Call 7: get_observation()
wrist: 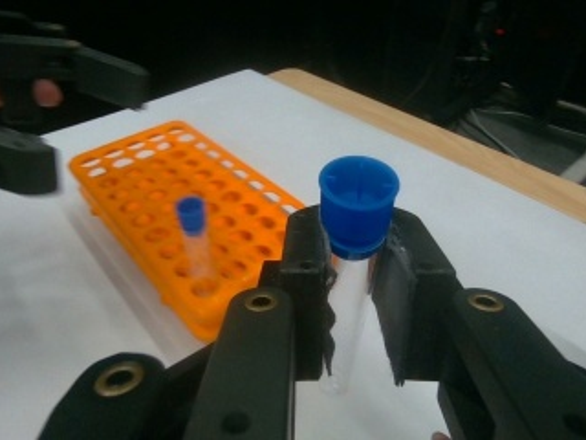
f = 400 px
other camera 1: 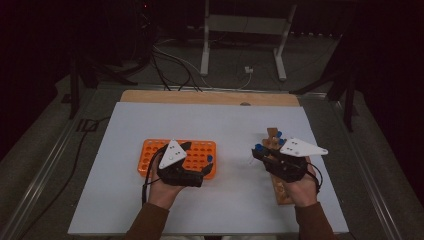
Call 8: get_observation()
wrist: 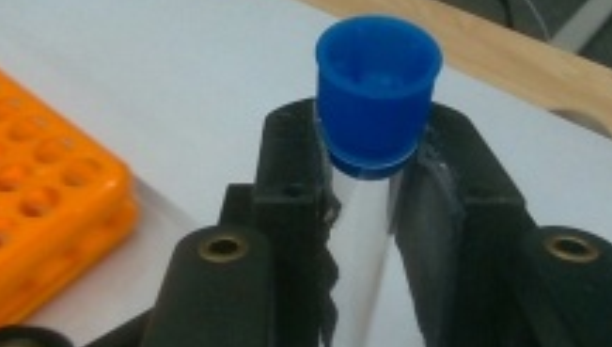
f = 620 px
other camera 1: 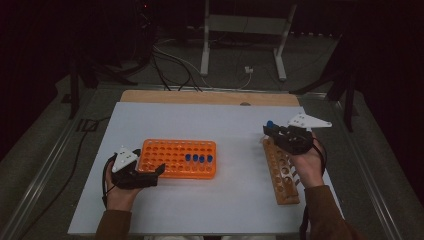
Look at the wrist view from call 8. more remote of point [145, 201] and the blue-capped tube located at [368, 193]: Point [145, 201]
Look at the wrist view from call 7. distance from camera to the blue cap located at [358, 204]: 0.068 metres
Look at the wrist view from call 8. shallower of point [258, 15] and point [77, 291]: Point [77, 291]
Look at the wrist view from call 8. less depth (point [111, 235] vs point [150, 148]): Point [111, 235]
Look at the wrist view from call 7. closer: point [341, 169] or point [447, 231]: Point [341, 169]
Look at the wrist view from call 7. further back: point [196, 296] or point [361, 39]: Point [361, 39]
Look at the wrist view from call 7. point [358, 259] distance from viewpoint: 0.080 metres
